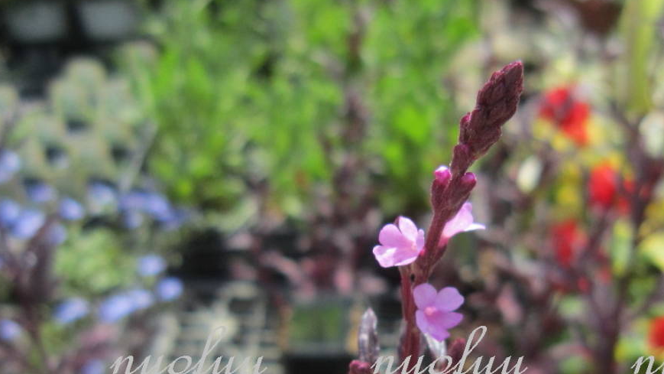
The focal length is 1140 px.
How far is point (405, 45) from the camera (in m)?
0.741
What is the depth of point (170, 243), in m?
0.654
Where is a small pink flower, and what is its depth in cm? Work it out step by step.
Pixel: (437, 310)
Opposite edges: (431, 284), (442, 340)
Size in the image = sqrt((442 - 431)^2 + (340 - 284)^2) = 57 px
True size ≈ 1.3 cm
Distance = focal length * true size / size in the image = 1140 * 1.3 / 57 = 26.0 cm
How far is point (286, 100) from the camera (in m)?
0.685
